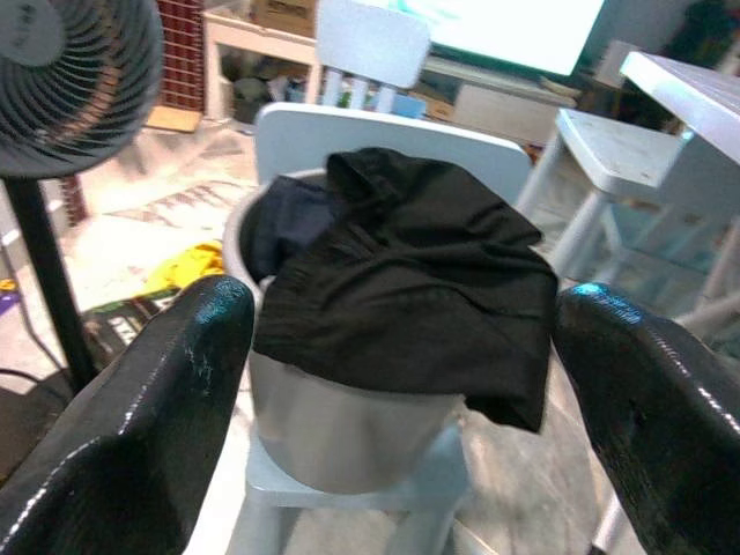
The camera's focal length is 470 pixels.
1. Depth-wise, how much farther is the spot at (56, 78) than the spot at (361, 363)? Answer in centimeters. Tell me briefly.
Looks like 10.2 cm.
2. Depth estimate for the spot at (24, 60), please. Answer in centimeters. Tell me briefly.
Estimated at 42.4 cm.
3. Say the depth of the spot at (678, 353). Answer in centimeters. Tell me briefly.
About 6.8 cm.
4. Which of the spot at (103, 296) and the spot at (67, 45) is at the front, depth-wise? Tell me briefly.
Looks like the spot at (67, 45).
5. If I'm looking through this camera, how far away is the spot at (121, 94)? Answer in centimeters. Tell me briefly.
Estimated at 52.5 cm.
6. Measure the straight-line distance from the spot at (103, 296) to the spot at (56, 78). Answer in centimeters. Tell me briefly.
Around 82.4 cm, point to point.
